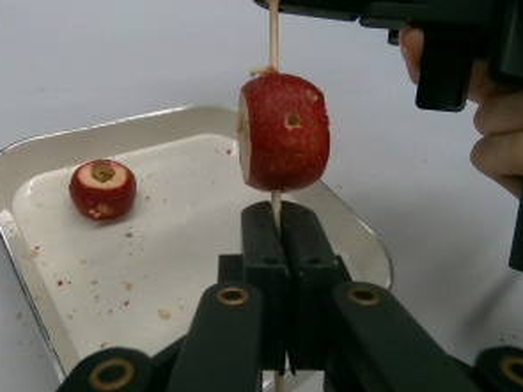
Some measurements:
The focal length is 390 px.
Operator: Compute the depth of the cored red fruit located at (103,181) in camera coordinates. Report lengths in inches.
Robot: 6.8 inches
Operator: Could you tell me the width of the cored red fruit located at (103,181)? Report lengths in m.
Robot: 0.028 meters
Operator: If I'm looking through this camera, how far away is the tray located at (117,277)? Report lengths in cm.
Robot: 16.2 centimeters
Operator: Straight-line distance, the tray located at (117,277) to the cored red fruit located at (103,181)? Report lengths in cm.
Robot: 4.4 centimeters
